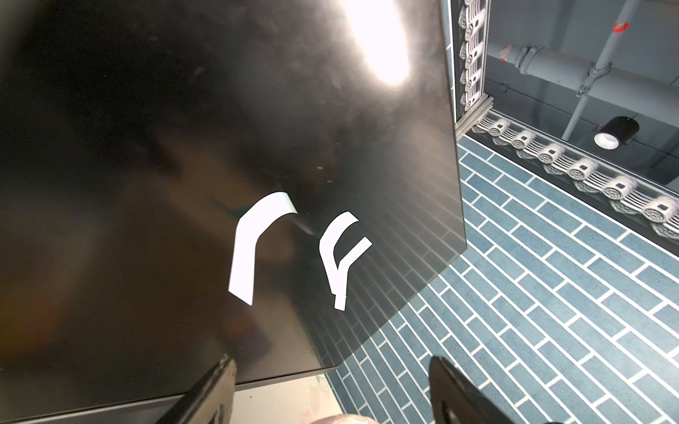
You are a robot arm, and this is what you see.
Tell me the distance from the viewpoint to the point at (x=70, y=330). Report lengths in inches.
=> Approximately 5.1 in.
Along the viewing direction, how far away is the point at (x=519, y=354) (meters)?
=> Approximately 0.565 m.
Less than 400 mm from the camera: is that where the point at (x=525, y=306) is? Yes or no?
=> No.
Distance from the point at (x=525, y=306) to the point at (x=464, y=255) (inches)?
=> Approximately 6.8 in.
